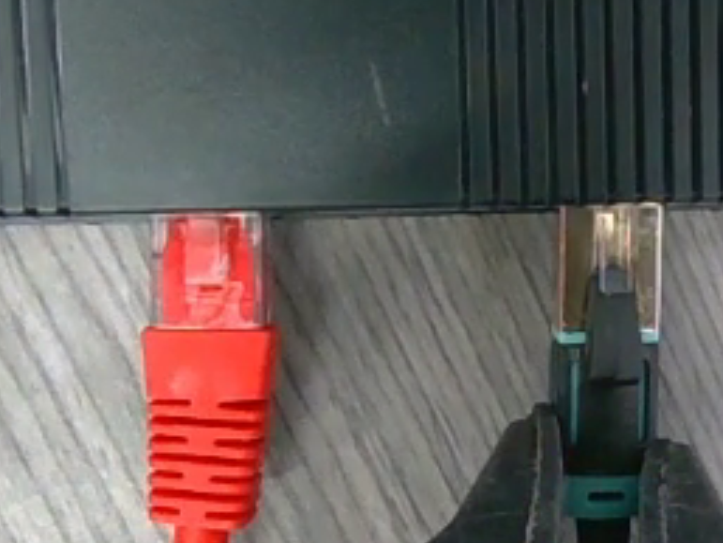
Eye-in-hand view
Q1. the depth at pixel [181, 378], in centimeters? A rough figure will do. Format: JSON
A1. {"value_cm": 14}

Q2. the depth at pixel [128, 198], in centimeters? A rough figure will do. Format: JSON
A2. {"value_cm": 12}

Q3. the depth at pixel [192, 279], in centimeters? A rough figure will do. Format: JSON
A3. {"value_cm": 14}

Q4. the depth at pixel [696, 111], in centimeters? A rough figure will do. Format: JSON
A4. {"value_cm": 12}

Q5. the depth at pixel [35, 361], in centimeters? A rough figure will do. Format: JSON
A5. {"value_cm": 15}

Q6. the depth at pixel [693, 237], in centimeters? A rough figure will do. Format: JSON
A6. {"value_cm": 15}

